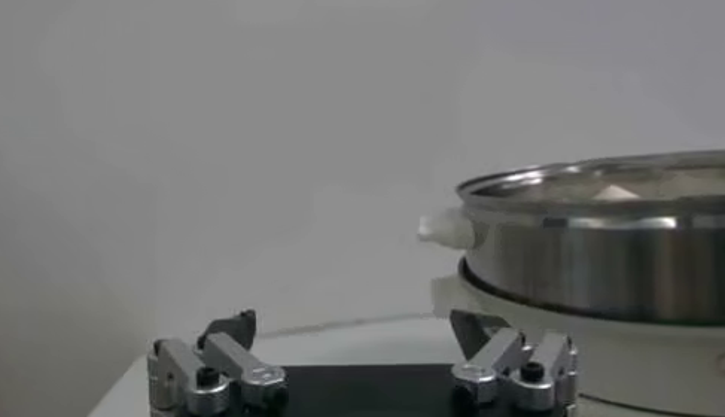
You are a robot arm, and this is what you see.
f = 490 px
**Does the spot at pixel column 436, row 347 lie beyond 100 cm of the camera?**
No.

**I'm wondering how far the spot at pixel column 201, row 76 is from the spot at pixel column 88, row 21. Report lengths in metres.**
Approximately 0.170 m.

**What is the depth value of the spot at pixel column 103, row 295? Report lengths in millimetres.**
Approximately 702 mm.

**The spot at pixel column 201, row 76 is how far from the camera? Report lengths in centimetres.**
Approximately 66.2 cm.

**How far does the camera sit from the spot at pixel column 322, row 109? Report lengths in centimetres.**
Approximately 68.2 cm.

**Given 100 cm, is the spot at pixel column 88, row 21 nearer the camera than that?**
Yes.

